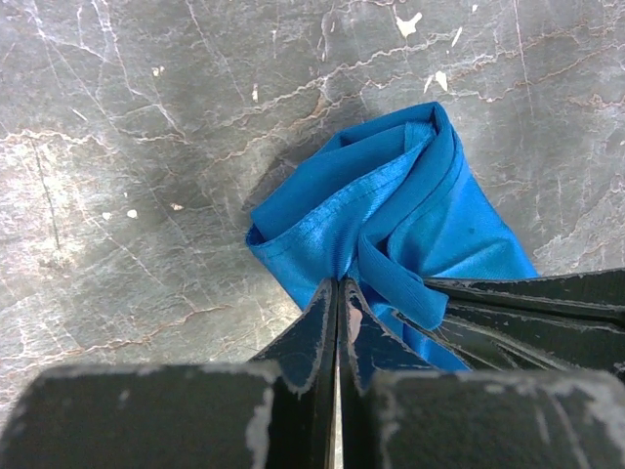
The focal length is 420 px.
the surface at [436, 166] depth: 141 millimetres
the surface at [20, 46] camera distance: 119 millimetres
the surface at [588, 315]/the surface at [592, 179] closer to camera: The surface at [588, 315]
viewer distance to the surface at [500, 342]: 126 millimetres
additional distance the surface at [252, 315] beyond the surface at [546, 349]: 50 millimetres
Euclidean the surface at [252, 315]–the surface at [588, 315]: 113 millimetres
